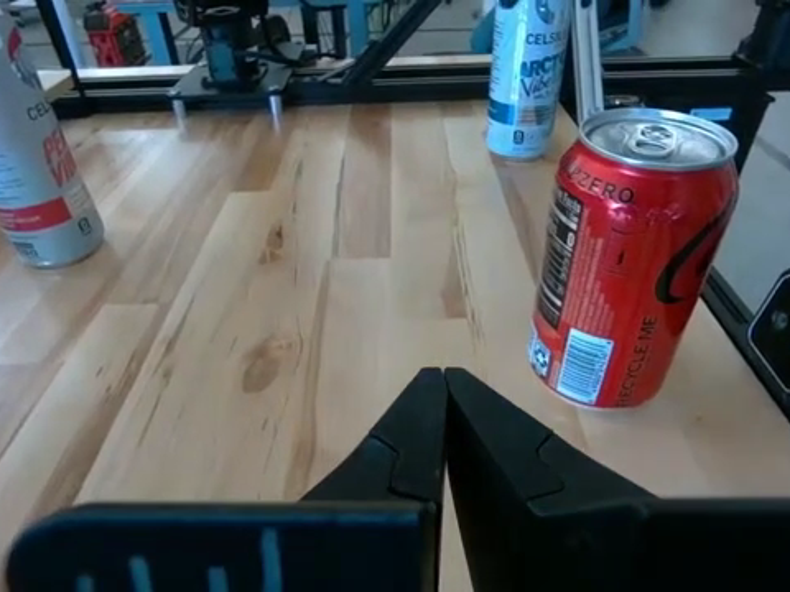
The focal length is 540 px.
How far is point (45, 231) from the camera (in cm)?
33.9
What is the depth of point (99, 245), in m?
0.375
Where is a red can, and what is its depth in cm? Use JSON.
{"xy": [632, 255], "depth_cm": 19.4}
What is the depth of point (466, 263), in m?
0.347
